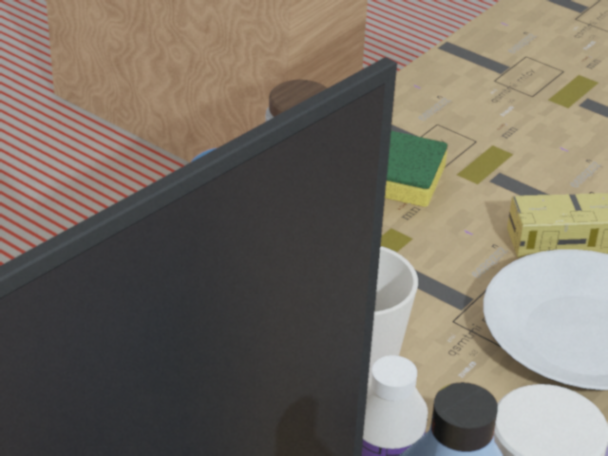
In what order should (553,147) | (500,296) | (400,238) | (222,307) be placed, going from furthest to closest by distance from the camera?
1. (553,147)
2. (400,238)
3. (500,296)
4. (222,307)

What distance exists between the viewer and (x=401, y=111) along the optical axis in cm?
141.3

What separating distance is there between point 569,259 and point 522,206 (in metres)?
0.07

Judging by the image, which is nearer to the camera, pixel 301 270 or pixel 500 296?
pixel 301 270

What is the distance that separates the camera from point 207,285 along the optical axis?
65.8cm

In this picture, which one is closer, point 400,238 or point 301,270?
point 301,270

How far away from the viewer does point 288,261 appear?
2.301 ft

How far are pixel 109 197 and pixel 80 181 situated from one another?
2.82 inches

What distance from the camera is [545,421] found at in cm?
89.9

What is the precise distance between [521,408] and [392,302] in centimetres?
19.3

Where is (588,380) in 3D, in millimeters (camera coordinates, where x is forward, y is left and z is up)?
(1098, -223, -120)

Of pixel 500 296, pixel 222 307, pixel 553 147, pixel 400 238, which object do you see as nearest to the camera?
pixel 222 307

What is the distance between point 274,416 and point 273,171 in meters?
0.17

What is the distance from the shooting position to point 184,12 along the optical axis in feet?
7.80

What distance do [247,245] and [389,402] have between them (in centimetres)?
30.6

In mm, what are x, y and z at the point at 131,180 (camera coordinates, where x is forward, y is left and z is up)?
(2519, 310, 85)

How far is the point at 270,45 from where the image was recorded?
228.5cm

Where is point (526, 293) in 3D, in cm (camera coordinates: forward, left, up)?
(118.1, -18.8, -5.5)

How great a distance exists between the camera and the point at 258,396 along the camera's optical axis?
74.0 cm

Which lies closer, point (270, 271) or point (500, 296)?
point (270, 271)

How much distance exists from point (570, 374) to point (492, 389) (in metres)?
0.06

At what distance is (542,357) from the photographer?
3.697 ft

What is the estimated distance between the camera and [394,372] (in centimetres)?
94.2
